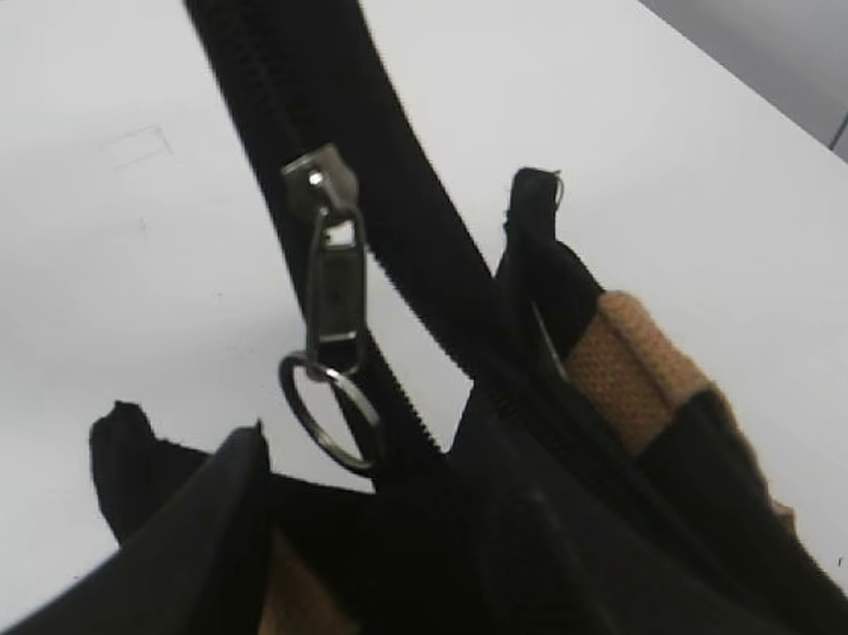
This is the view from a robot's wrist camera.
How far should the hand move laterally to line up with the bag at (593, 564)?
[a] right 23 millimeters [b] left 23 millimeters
[a] right 23 millimeters
